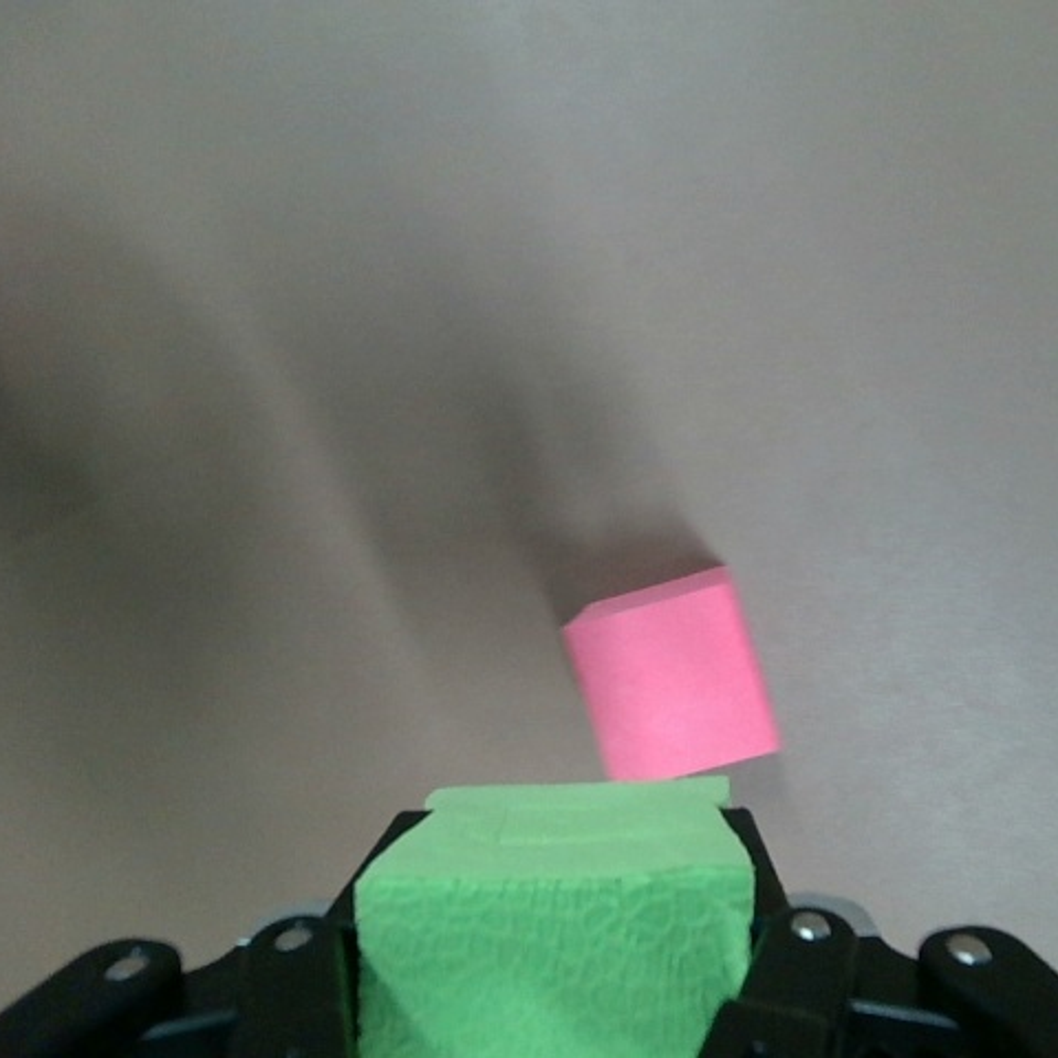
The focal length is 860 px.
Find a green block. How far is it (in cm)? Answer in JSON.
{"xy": [545, 920], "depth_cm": 11.4}
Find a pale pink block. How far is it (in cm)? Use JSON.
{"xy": [662, 655], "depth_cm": 28.9}
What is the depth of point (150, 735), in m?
0.371
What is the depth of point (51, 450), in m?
0.368
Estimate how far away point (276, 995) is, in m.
0.098
